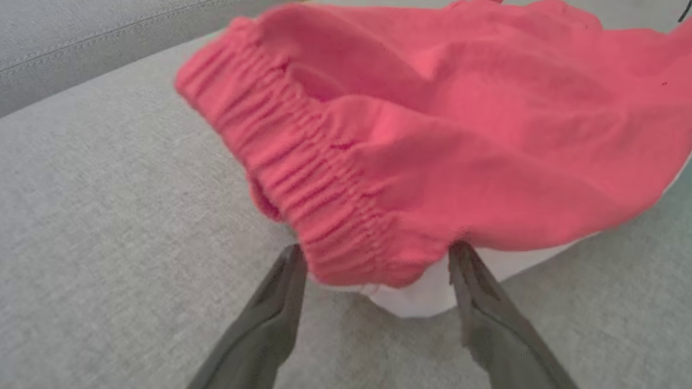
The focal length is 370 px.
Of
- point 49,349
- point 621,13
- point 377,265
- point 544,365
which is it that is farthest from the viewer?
point 621,13

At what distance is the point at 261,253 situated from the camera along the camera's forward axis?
13.8 centimetres

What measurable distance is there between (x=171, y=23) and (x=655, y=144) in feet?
1.61

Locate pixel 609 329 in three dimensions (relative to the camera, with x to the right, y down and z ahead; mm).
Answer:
(95, 48, 119)

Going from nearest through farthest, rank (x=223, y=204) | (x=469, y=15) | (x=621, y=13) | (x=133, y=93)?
(x=223, y=204)
(x=469, y=15)
(x=133, y=93)
(x=621, y=13)

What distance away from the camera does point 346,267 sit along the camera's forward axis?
91 mm

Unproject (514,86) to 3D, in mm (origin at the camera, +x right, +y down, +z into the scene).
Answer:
(70, -45, 149)

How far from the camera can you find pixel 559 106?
0.15 meters

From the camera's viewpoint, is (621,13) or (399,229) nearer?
(399,229)

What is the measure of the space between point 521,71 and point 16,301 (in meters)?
0.21

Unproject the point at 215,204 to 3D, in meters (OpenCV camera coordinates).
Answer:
(-0.054, 0.004, 0.156)

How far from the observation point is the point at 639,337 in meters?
0.12

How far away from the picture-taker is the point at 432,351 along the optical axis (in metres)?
0.11

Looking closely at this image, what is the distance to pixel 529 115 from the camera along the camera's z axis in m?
0.14

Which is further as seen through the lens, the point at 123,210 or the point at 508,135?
the point at 123,210

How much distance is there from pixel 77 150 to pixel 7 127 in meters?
0.07

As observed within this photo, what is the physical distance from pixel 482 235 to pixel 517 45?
4.17 inches

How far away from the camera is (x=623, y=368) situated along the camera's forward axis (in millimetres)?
109

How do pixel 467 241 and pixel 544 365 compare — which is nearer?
pixel 544 365

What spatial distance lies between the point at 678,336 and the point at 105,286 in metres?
0.21

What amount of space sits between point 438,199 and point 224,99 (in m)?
0.06

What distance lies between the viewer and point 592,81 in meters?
0.16

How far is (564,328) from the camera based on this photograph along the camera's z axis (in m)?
0.12
